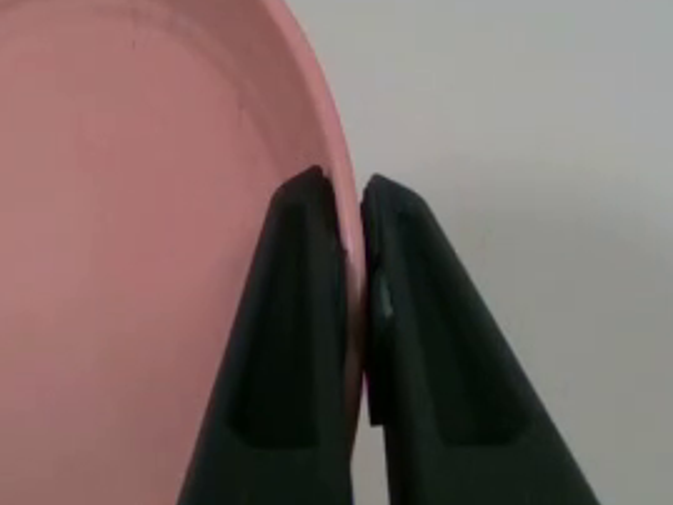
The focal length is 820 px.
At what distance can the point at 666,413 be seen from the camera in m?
0.238

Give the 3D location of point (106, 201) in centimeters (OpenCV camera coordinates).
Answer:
(-4.4, -1.0, 15.2)

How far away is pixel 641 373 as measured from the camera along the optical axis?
24.6 centimetres

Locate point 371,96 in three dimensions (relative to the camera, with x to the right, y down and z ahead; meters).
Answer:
(0.013, -0.063, 0.331)

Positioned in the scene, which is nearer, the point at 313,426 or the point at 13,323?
the point at 313,426

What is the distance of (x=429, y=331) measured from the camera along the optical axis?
0.303ft

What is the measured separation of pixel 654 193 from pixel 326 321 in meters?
0.218

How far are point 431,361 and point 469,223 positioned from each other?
0.200 meters

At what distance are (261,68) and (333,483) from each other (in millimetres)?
78

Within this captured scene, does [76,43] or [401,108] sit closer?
[76,43]

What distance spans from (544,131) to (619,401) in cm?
10.6

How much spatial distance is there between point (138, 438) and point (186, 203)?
0.138 feet

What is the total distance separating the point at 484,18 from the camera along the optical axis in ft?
1.127

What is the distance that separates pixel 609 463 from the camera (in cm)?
23.4

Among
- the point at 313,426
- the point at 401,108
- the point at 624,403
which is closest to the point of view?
the point at 313,426

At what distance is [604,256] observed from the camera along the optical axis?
27.0 cm

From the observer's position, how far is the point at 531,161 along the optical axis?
29.7cm

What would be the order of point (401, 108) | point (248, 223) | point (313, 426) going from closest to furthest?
point (313, 426) → point (248, 223) → point (401, 108)

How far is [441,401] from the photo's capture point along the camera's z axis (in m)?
0.085

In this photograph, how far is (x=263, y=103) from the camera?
133 millimetres

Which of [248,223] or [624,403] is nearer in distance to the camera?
[248,223]

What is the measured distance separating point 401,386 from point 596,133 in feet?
0.777

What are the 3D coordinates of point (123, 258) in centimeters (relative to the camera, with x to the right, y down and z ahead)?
(-4.0, 0.1, 14.9)
